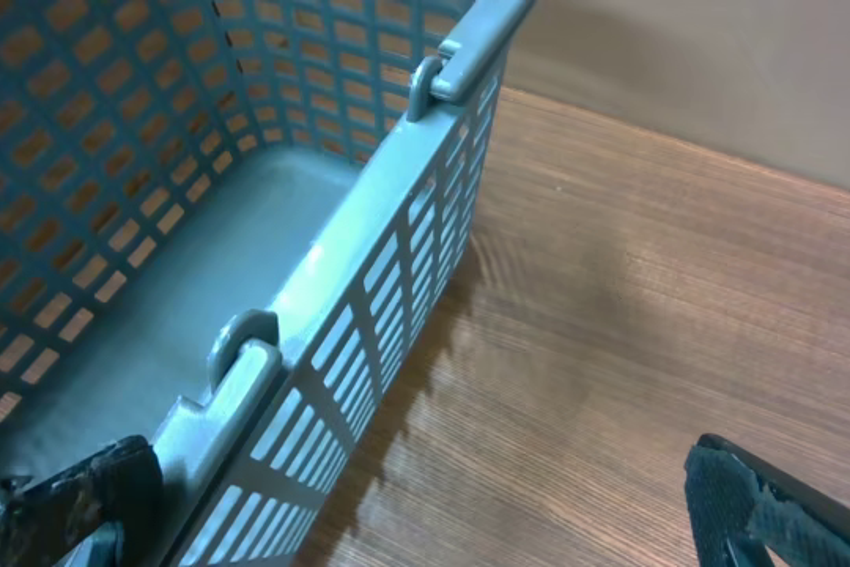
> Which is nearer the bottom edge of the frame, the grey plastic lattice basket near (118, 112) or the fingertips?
the fingertips
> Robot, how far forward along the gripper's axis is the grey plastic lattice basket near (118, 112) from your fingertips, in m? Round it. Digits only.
0.30
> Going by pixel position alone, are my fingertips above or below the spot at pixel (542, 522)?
above
